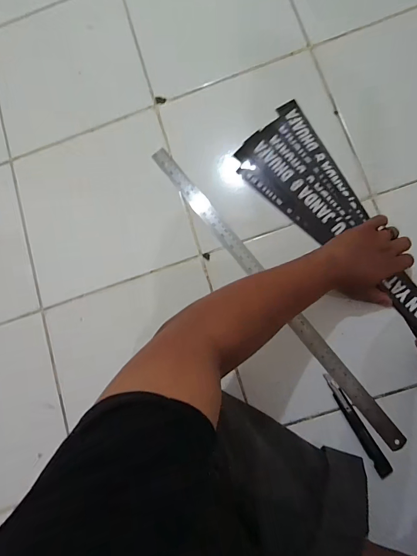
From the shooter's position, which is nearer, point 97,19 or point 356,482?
point 356,482

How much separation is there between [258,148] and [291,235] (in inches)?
6.39

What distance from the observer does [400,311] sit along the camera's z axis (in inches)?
19.74

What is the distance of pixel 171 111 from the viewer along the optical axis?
629mm

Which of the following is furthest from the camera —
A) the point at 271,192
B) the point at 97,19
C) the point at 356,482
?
the point at 97,19

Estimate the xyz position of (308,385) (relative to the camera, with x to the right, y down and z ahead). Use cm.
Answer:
(15.9, 16.8, 52.5)

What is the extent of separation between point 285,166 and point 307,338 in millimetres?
289

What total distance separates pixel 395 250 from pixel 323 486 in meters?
0.339

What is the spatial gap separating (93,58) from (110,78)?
0.175ft

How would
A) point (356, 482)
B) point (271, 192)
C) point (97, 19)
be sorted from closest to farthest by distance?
point (356, 482) → point (271, 192) → point (97, 19)

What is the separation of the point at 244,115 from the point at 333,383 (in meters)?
0.477

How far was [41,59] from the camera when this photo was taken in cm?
68.6

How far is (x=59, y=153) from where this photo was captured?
24.86 inches

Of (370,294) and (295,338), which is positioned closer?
(370,294)

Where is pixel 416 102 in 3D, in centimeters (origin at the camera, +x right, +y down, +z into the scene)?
(36.8, -31.1, 56.6)

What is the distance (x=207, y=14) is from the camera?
65.3 cm

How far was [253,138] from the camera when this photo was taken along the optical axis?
23.08 inches

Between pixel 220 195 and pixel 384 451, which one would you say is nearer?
pixel 384 451

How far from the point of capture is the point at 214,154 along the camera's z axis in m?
0.601

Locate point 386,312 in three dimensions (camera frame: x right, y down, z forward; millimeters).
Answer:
(279, 53, 508)

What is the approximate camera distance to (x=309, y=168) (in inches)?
22.04

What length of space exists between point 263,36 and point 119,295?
1.780ft

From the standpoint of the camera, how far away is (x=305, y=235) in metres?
0.551
